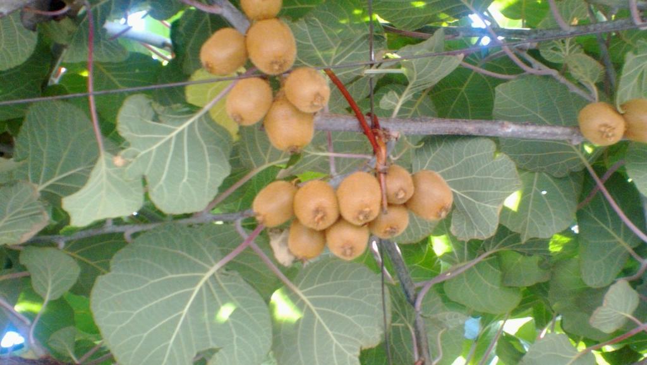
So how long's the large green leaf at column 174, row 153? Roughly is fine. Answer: around 13cm
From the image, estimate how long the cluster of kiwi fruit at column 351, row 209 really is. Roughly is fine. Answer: around 19cm
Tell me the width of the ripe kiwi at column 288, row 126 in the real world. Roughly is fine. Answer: around 5cm
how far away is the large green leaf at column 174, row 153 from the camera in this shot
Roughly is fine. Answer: around 98cm
